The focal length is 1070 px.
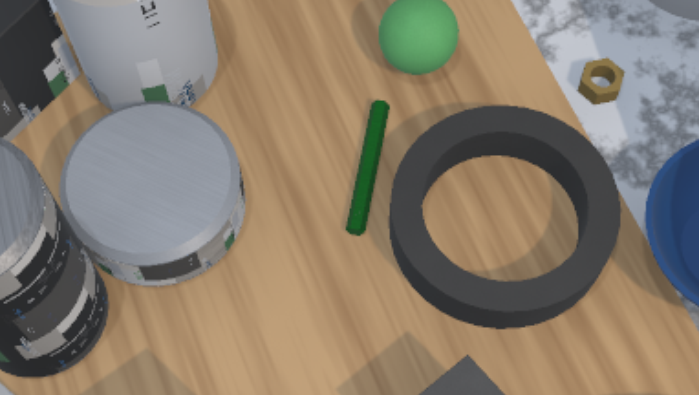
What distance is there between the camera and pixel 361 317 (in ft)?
1.641

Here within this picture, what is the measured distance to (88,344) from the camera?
483 millimetres

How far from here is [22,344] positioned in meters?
0.442

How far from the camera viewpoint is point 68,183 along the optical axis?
0.492m

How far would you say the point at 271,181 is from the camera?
531mm

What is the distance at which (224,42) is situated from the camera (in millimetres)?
566

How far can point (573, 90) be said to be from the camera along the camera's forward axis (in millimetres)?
553
